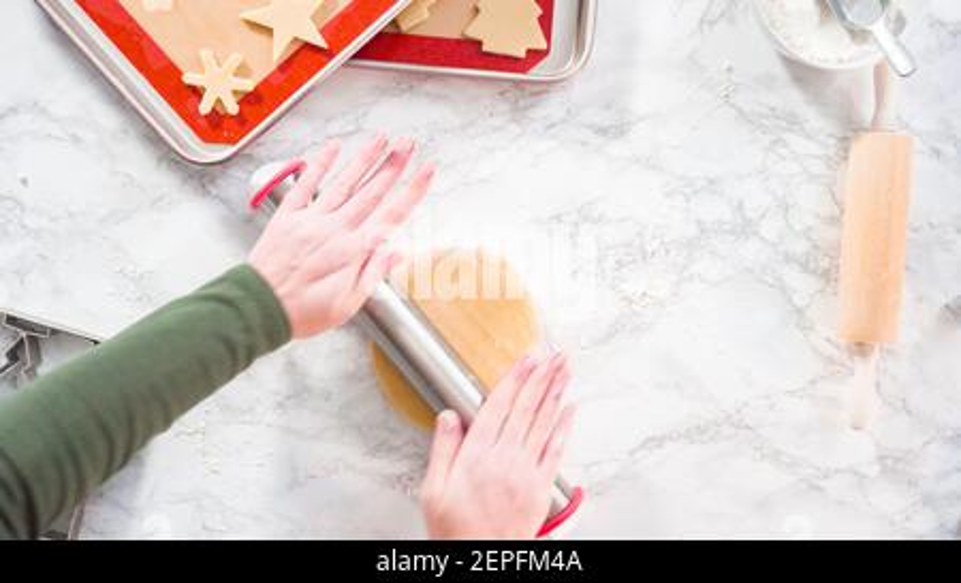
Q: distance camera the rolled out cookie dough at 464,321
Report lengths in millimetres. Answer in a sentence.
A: Relative to the camera, the rolled out cookie dough at 464,321 sits at a depth of 1537 mm.
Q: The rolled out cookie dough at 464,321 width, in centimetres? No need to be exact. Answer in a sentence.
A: The width across the rolled out cookie dough at 464,321 works out to 18 cm.
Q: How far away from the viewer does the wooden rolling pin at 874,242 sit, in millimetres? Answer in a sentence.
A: The distance between the lens and the wooden rolling pin at 874,242 is 1522 mm.
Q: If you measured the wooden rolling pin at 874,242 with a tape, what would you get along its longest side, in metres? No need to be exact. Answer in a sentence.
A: The estimated length of the wooden rolling pin at 874,242 is 0.34 m.
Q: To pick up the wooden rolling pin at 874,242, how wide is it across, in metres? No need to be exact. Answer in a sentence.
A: The physical width of the wooden rolling pin at 874,242 comes out to 0.06 m.
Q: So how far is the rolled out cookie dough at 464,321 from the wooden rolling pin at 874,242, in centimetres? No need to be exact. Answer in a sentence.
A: The distance from the rolled out cookie dough at 464,321 to the wooden rolling pin at 874,242 is 40 cm.
